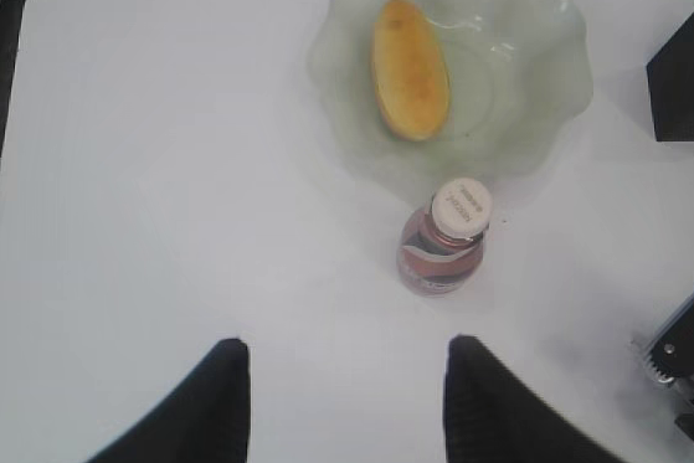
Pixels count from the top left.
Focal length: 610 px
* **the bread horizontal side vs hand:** right
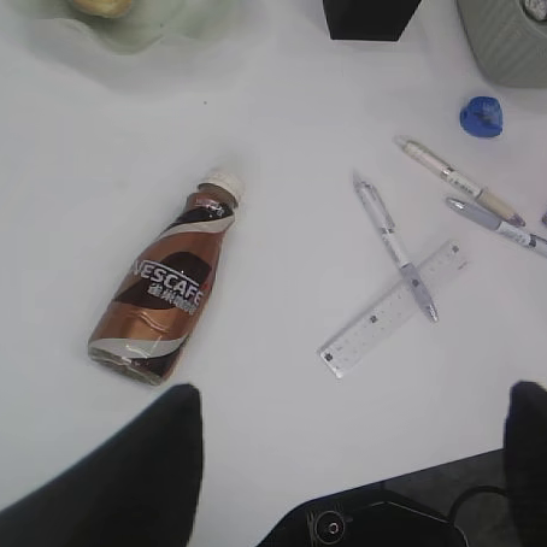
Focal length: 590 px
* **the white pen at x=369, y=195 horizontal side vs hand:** right
